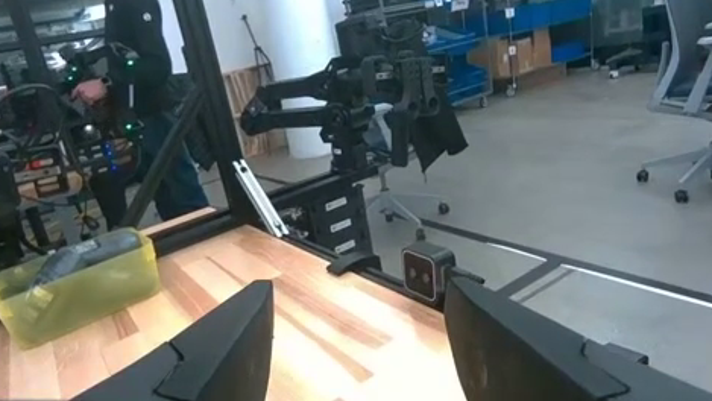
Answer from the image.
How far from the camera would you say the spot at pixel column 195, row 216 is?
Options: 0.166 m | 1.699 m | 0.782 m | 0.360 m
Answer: 0.782 m
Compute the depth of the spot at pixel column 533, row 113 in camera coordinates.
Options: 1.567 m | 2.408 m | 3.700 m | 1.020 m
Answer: 3.700 m
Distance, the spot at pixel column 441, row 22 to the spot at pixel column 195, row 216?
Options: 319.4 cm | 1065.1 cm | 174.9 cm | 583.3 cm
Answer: 319.4 cm
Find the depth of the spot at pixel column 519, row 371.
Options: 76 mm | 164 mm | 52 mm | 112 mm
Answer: 76 mm
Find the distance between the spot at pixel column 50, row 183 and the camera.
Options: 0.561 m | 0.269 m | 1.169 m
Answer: 0.561 m
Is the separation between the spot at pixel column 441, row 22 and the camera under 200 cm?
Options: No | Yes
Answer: No
